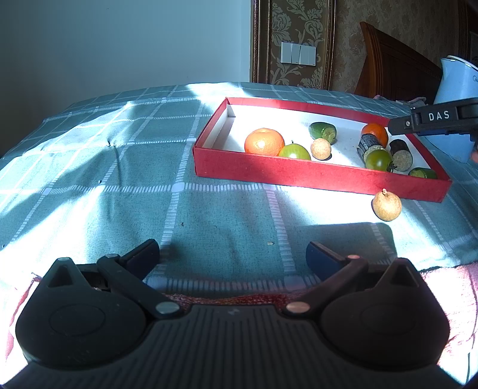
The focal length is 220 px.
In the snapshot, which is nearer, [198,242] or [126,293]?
[126,293]

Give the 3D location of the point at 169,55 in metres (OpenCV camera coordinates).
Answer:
(-0.232, -0.494, 0.694)

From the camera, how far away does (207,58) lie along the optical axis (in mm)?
732

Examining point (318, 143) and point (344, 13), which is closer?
point (318, 143)

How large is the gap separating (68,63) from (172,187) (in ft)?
2.715

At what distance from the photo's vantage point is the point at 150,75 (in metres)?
0.719

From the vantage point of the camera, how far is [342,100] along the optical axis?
522 mm

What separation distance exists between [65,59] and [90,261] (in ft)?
2.869

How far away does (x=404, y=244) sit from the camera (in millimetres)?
150

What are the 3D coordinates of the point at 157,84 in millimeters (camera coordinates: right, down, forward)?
(-288, -399, 752)

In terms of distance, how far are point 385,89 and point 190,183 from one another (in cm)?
120.5

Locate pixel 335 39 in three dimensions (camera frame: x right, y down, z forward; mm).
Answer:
(458, -670, 760)

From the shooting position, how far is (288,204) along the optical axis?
19.5 cm

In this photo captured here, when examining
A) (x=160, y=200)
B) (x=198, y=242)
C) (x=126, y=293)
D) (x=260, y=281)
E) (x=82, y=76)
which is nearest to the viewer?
(x=126, y=293)

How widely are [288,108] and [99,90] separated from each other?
0.744 m

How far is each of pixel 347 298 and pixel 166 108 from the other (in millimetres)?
442

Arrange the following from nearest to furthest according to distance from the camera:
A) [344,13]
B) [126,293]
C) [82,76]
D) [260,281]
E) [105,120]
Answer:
1. [126,293]
2. [260,281]
3. [105,120]
4. [82,76]
5. [344,13]

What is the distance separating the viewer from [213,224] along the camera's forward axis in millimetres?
175

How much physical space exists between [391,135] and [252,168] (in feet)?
1.000

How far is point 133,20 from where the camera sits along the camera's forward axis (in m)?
0.570

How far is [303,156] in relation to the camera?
0.204m

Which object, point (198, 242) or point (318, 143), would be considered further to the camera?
point (318, 143)

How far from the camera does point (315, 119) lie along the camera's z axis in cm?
33.9
